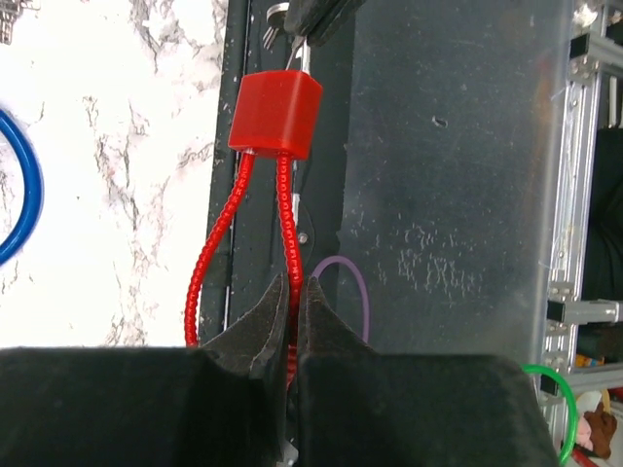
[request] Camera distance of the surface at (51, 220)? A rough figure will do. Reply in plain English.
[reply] I'd say 33 cm.
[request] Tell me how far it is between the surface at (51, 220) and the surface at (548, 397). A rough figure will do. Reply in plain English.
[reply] I'd say 72 cm.
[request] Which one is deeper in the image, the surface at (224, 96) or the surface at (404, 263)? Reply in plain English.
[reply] Farther: the surface at (404, 263)
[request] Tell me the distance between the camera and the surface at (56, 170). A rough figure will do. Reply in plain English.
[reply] I'd say 33 cm.
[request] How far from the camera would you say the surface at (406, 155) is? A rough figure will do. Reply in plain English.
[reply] It's about 48 cm away.
